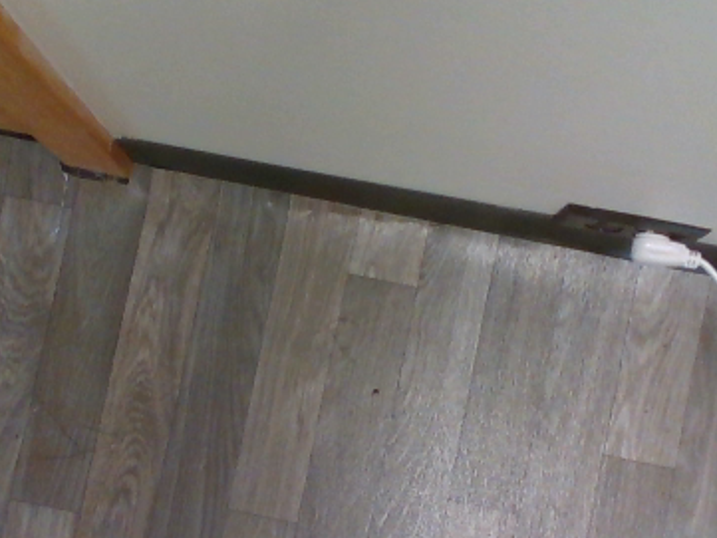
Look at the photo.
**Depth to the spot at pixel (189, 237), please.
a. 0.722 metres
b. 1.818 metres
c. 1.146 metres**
c.

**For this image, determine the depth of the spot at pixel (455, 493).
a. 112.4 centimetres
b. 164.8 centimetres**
a.

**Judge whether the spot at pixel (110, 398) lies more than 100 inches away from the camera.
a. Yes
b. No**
b.

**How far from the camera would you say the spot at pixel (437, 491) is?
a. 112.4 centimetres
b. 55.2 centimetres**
a.

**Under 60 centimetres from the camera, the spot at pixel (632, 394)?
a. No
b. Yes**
a.

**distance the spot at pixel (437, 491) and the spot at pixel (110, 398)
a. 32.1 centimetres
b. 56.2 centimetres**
a.

